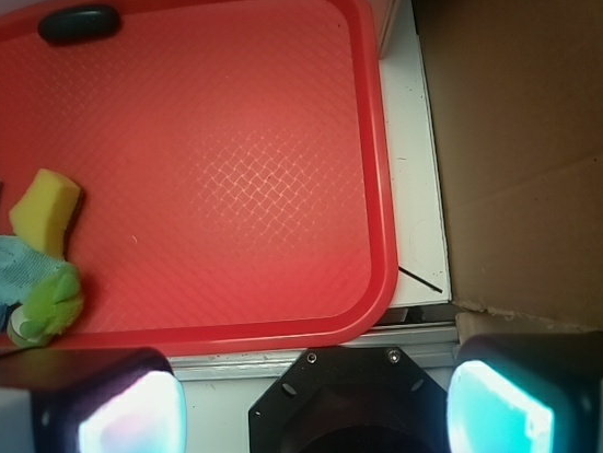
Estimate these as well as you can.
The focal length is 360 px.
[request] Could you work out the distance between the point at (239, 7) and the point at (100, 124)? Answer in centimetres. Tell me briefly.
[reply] The straight-line distance between the point at (239, 7) and the point at (100, 124) is 15.6 centimetres.
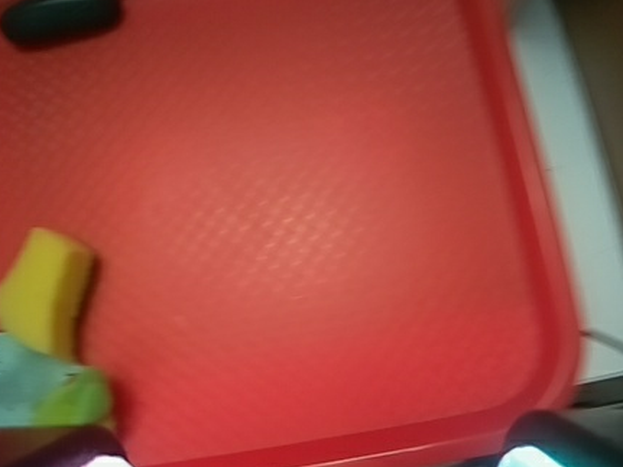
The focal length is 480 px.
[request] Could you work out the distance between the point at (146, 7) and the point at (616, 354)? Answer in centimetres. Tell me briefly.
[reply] The straight-line distance between the point at (146, 7) and the point at (616, 354) is 33.5 centimetres.
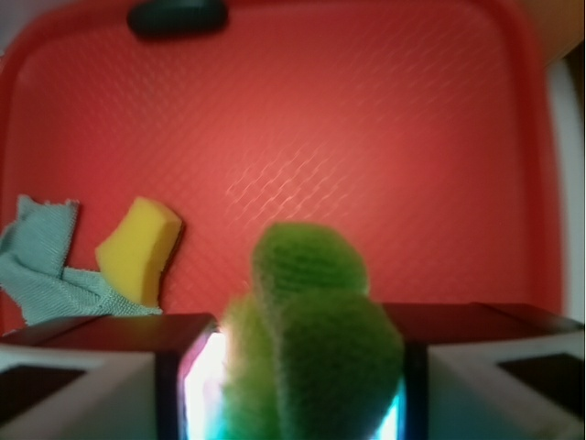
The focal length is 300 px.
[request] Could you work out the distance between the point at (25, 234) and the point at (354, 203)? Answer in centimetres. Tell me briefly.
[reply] The straight-line distance between the point at (25, 234) and the point at (354, 203) is 23.1 centimetres.
